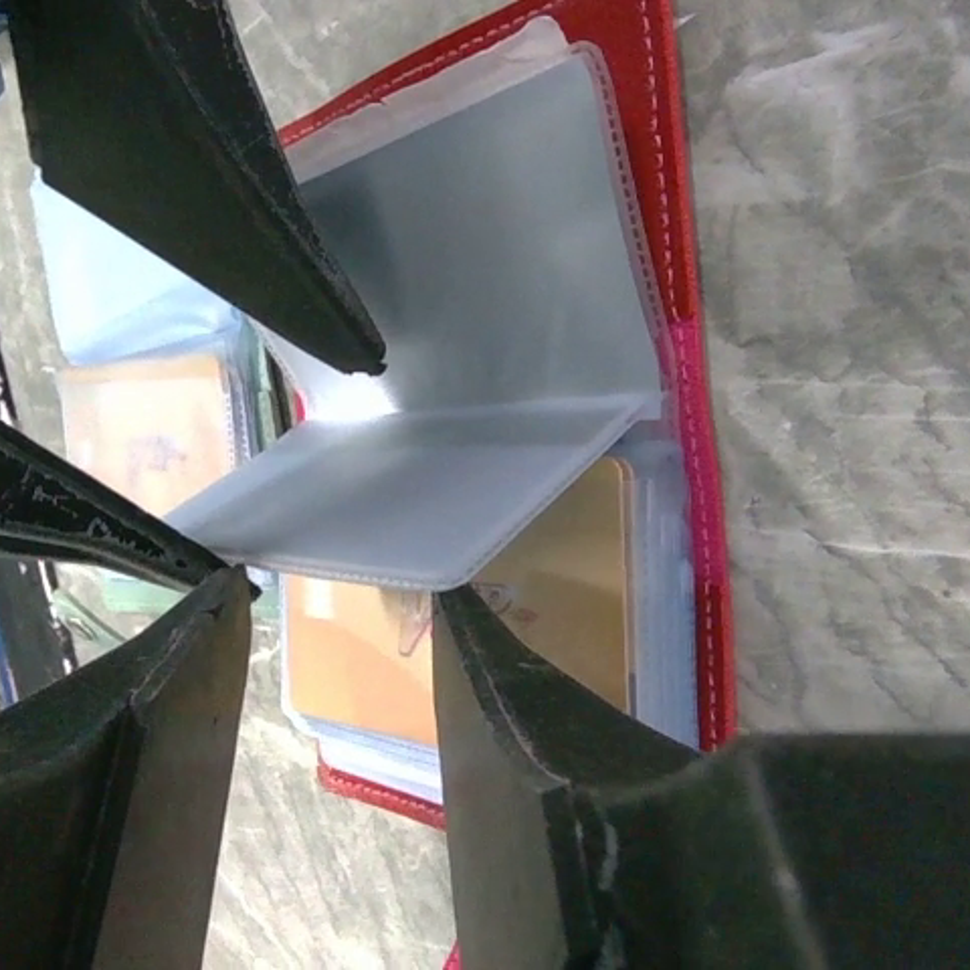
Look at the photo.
1. Please say distance from gripper finger tip until the tan-orange credit card @ (558, 585).
37 millimeters
